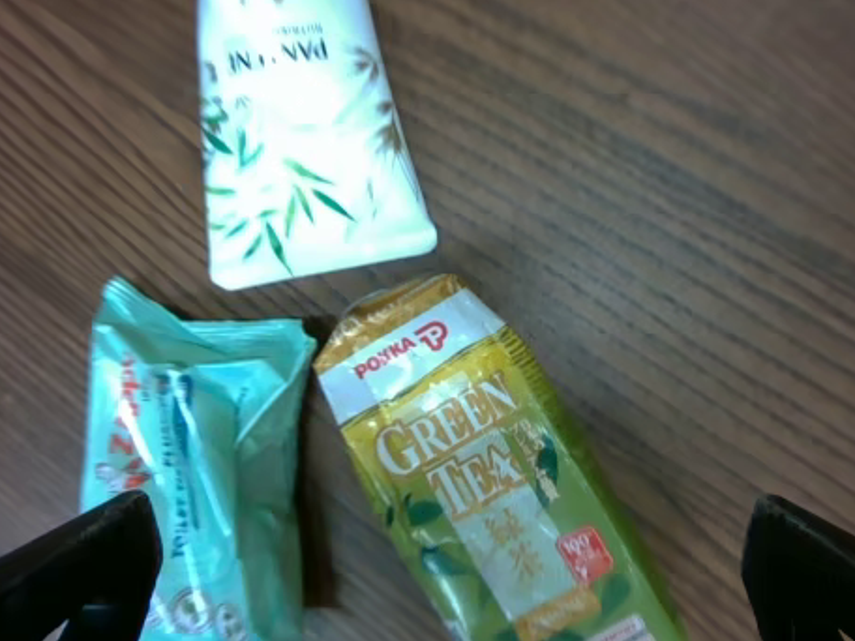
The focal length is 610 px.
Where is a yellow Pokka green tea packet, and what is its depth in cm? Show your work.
Location: (520, 548)
Opposite edges: (397, 544), (582, 442)
Apparent size = sqrt((582 - 397)^2 + (544 - 442)^2) = 211 px
True size: about 6.3 cm
Depth = focal length * true size / apparent size = 610 * 6.3 / 211 = 18.2 cm
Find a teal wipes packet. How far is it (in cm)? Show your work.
Location: (195, 383)
Opposite edges: (84, 461), (294, 471)
Apparent size = sqrt((294 - 84)^2 + (471 - 461)^2) = 210 px
True size: about 6.3 cm
Depth = focal length * true size / apparent size = 610 * 6.3 / 210 = 18.3 cm
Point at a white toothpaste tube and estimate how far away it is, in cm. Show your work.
Location: (315, 210)
Opposite edges: (203, 132), (397, 119)
Apparent size = sqrt((397 - 203)^2 + (132 - 119)^2) = 194 px
True size: about 6.2 cm
Depth = focal length * true size / apparent size = 610 * 6.2 / 194 = 19.5 cm
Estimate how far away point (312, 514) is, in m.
0.213
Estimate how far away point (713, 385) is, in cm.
21.0
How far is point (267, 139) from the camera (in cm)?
18.8
